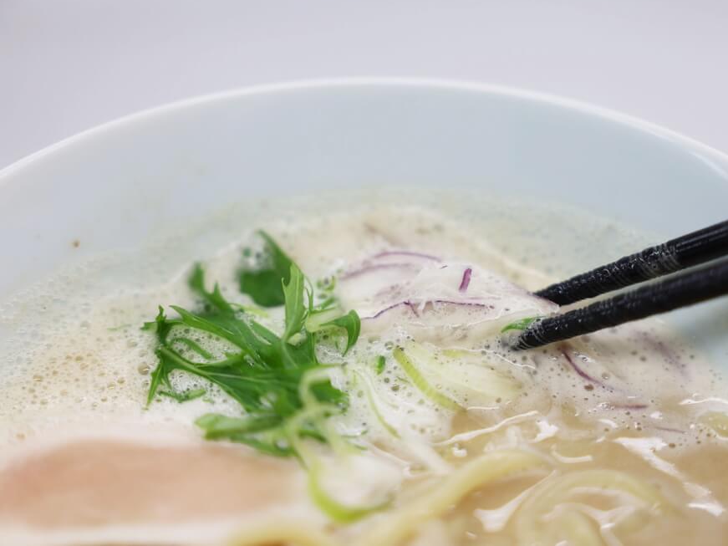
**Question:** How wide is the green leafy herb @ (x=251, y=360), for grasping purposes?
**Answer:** 4.4 centimeters

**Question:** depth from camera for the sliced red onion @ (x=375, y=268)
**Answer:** 26.9 centimeters

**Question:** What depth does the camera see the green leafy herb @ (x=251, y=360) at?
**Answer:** 24.1 centimeters

